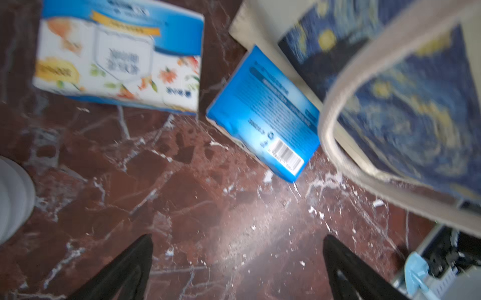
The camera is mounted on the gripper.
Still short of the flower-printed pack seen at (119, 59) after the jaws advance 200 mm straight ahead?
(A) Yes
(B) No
B
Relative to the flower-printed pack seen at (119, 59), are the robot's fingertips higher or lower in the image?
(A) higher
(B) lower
B
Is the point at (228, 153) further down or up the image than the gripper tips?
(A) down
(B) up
B
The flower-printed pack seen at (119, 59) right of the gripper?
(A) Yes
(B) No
B
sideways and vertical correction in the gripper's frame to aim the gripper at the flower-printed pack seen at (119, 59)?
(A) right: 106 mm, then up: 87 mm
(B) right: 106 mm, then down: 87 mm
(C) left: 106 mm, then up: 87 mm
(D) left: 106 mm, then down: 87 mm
C
